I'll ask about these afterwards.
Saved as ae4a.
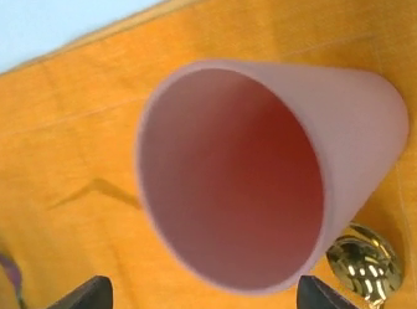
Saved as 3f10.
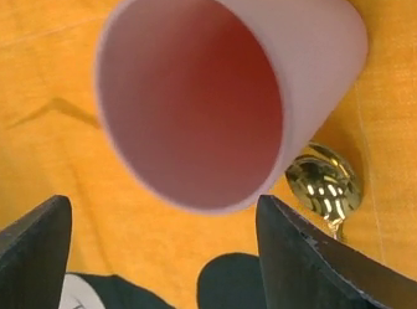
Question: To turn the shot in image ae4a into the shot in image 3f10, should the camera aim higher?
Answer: No

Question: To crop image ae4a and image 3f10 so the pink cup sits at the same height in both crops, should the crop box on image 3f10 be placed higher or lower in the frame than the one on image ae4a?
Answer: Higher

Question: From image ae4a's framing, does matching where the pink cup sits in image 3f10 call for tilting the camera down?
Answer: Yes

